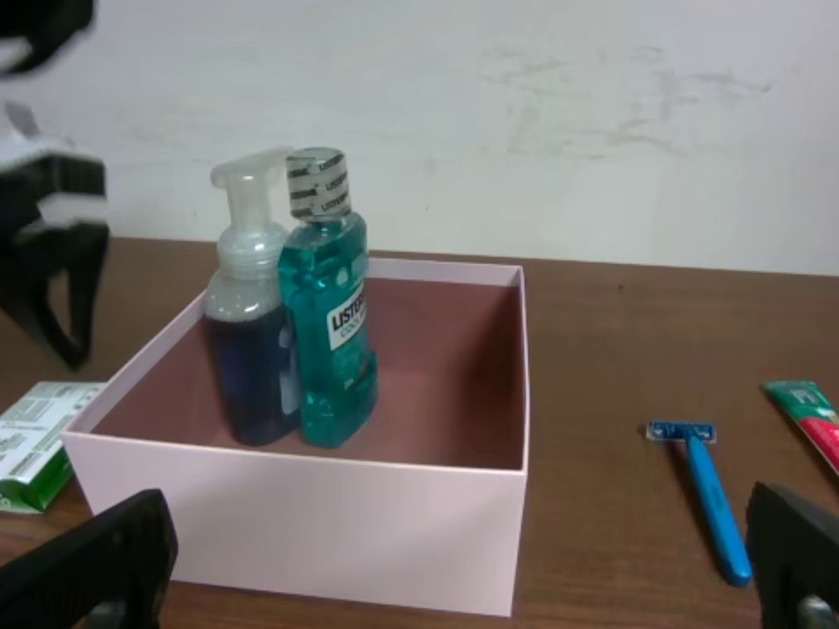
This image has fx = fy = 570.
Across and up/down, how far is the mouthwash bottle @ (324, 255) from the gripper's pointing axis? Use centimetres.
Shift 6.6 centimetres left and 2.6 centimetres down.

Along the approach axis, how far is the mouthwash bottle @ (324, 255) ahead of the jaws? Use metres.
About 0.213 metres along the axis.

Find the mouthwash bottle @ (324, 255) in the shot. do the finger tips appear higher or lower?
The finger tips are lower in the shot.

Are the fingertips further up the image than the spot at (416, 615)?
Yes.

